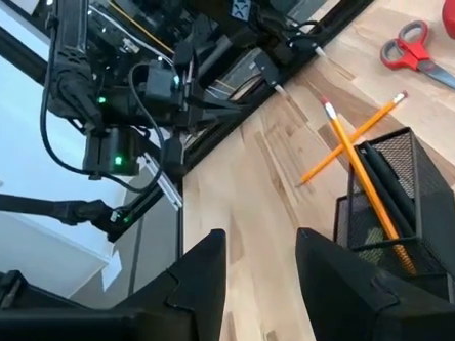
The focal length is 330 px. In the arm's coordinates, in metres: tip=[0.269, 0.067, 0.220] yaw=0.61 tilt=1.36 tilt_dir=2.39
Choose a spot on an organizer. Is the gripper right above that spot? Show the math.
Organizer: pixel (433, 246)
Going straight down, the gripper lands: below the picture
Gap right in the picture ~ 0.027 m
Gap up in the picture ~ 0.079 m
Picture right, in the arm's axes = (cos(yaw), sin(yaw)) = (cos(0.61), sin(0.61)) = (0.820, 0.573)
Picture up, in the arm's axes = (-sin(yaw), cos(yaw)) = (-0.573, 0.820)
Move = gap right * picture right + gap up * picture up = 0.027 * (0.820, 0.573) + 0.079 * (-0.573, 0.820) = (-0.023, 0.080) m
New position = tip + move = (0.269, 0.067) + (-0.023, 0.080) = (0.246, 0.147) m
Length of the move = sqrt((-0.023)**2 + 0.080**2) = 0.083 m
Lined up (within 0.02 m)? 0.083 >= 0.02, so no
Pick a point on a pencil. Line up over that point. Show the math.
Pencil: pixel (358, 168)
Going straight down, the gripper lands: below the picture
Gap right in the picture ~ 0.013 m
Gap up in the picture ~ 0.145 m
Picture right, in the arm's axes = (cos(yaw), sin(yaw)) = (cos(0.61), sin(0.61)) = (0.820, 0.573)
Picture up, in the arm's axes = (-sin(yaw), cos(yaw)) = (-0.573, 0.820)
Move = gap right * picture right + gap up * picture up = 0.013 * (0.820, 0.573) + 0.145 * (-0.573, 0.820) = (-0.072, 0.126) m
New position = tip + move = (0.269, 0.067) + (-0.072, 0.126) = (0.197, 0.193) m
Length of the move = sqrt((-0.072)**2 + 0.126**2) = 0.145 m
Already lined up (within 0.02 m)? 0.145 >= 0.02, so no
